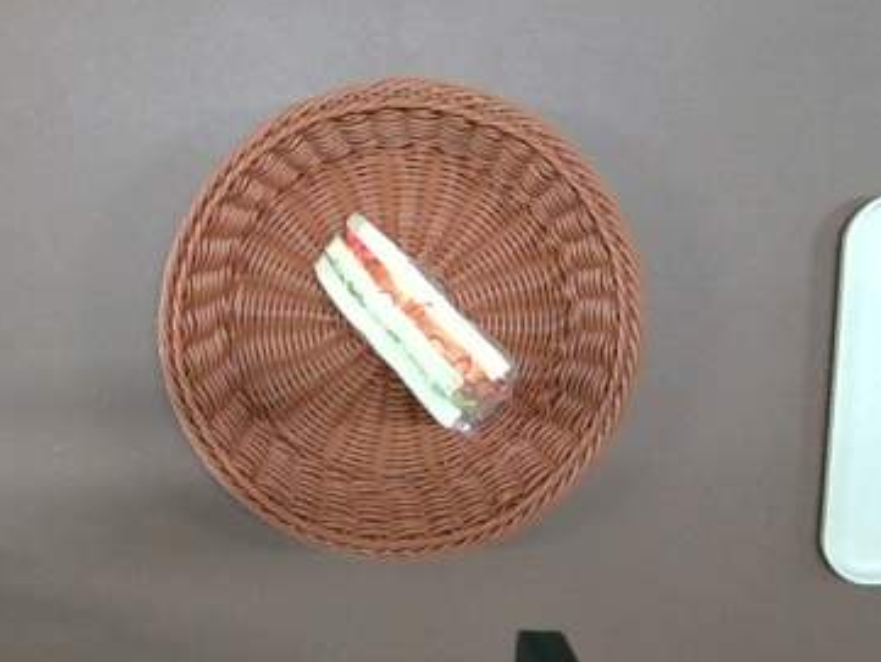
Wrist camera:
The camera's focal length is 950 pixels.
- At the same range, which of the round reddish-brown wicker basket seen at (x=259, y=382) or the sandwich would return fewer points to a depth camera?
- the sandwich
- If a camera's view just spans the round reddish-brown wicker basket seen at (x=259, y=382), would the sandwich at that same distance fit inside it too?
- yes
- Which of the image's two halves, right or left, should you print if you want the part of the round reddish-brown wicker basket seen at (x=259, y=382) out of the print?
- right
